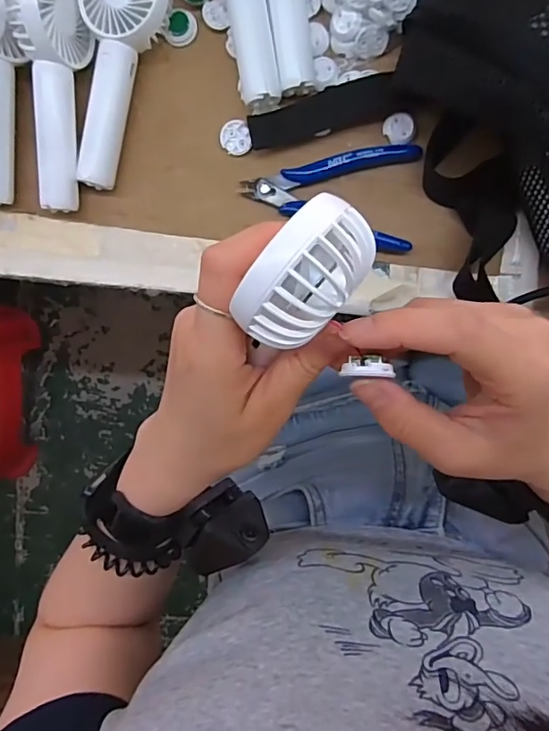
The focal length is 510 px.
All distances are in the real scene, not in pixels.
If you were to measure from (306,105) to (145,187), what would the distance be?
4.86 inches

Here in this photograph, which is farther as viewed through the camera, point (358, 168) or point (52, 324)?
point (52, 324)

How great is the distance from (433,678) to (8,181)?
383mm

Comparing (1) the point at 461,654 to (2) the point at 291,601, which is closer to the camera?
(1) the point at 461,654

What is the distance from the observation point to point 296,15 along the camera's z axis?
0.32 metres

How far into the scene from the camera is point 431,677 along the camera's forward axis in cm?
21.9

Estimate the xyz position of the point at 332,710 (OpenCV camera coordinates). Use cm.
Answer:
(2.4, 14.3, 20.9)

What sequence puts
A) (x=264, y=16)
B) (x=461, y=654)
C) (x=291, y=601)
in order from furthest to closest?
(x=264, y=16) > (x=291, y=601) > (x=461, y=654)

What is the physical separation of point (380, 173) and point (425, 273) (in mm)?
75

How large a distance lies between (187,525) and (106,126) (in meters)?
0.26

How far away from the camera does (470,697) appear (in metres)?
0.21

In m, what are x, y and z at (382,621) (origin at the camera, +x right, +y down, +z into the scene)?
(0.051, 0.121, 0.239)

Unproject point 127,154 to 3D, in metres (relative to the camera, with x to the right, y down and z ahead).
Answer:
(-0.102, -0.147, 0.352)

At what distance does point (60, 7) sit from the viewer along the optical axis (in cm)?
31.6

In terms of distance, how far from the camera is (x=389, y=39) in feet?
1.08

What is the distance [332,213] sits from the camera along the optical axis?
16.6cm

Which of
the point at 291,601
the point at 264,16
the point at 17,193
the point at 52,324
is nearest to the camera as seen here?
the point at 291,601

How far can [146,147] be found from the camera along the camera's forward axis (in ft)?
1.16

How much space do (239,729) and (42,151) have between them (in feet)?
1.14

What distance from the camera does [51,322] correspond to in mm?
1093

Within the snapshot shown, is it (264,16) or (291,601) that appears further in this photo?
(264,16)

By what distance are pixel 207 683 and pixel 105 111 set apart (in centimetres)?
33.8

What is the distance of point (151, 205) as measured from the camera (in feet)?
1.17
